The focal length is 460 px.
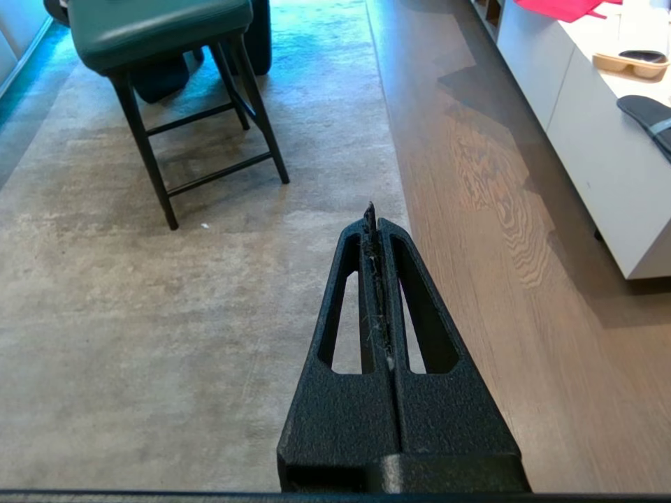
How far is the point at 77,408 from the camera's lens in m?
1.113

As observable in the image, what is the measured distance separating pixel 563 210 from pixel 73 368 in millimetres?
1472

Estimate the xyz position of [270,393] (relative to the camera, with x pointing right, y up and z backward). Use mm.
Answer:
(-158, -350, -1096)

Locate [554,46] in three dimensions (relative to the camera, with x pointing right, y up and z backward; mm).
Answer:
(656, 614, -1349)

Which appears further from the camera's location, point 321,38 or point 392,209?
point 321,38

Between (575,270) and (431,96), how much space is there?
924mm

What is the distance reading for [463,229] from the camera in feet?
4.466

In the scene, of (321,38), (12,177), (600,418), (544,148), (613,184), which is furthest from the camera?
(321,38)

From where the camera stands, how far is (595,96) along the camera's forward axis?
1.143 metres

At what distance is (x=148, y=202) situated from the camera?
5.130 feet

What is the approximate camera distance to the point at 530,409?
101.8 cm

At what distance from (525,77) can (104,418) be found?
1.691 metres

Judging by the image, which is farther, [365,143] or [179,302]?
[365,143]

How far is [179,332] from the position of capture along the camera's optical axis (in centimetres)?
122.4

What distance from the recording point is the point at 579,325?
3.718ft

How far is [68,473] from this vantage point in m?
1.020

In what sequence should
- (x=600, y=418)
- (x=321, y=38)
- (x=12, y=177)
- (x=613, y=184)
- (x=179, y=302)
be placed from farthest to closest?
(x=321, y=38)
(x=12, y=177)
(x=179, y=302)
(x=613, y=184)
(x=600, y=418)

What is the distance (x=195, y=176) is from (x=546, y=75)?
121.4cm

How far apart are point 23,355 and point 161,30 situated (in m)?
0.935

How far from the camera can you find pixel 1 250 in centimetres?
147.9

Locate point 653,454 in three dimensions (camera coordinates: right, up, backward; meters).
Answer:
(0.672, -0.429, -0.935)

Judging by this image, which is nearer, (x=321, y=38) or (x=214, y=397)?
(x=214, y=397)

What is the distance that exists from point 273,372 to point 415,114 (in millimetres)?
1137
